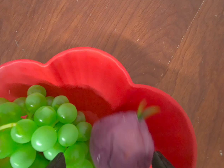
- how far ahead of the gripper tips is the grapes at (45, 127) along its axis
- about 0.7 in
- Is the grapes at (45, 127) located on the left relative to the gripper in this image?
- yes
